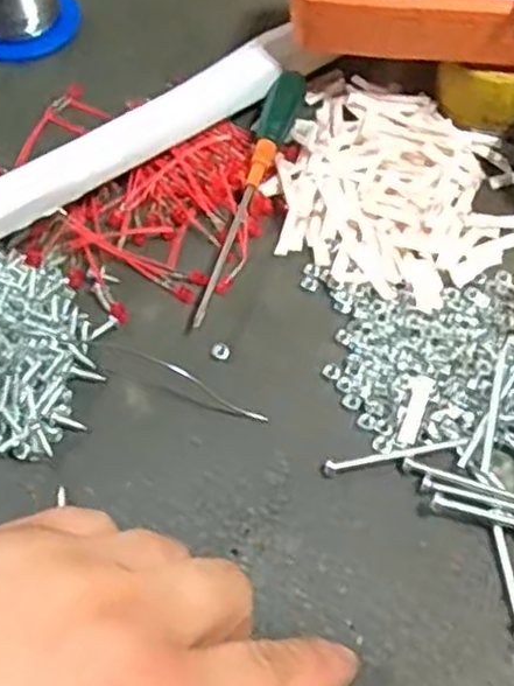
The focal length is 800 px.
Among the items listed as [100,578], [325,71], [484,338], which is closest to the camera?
[100,578]

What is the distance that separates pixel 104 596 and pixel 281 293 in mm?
174

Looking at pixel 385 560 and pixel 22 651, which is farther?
pixel 385 560

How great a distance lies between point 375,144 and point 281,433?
154 millimetres

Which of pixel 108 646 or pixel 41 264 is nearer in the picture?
pixel 108 646

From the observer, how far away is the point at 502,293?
1.120ft

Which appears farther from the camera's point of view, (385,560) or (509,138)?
(509,138)

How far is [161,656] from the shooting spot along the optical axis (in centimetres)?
20.0

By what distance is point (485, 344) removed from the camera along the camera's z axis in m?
0.325

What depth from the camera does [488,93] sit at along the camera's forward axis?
14.58 inches

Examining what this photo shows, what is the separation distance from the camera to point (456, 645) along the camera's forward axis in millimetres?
266

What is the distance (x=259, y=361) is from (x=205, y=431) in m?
0.037

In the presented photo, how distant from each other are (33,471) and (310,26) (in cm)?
22.9

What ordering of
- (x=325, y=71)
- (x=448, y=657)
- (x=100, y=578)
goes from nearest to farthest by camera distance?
(x=100, y=578)
(x=448, y=657)
(x=325, y=71)

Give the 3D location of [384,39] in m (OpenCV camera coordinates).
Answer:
(0.059, -0.141, 0.361)

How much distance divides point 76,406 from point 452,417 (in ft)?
0.477

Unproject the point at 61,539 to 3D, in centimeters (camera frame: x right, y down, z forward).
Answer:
(-5.2, 5.2, 22.1)

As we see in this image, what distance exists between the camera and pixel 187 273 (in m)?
0.349

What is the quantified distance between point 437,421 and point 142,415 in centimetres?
11.4

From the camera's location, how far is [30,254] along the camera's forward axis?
0.342m

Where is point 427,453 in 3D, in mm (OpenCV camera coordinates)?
(64, 41, 304)

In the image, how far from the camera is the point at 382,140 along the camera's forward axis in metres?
0.378

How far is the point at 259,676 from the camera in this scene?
214 mm
